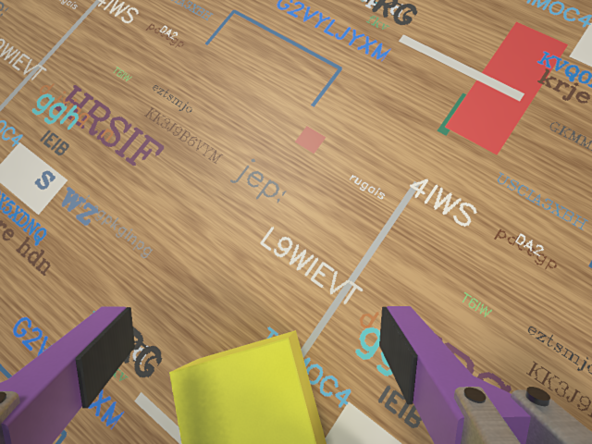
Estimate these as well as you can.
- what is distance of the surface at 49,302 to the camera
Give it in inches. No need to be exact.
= 9
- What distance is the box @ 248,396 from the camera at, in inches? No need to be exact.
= 6
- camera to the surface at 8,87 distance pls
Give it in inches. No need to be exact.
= 11
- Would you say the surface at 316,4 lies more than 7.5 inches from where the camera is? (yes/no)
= yes
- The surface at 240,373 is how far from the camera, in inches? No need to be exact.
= 7
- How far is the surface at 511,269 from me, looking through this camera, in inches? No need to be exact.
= 8
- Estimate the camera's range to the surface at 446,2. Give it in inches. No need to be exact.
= 10
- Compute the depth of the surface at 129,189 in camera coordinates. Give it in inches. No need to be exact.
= 9
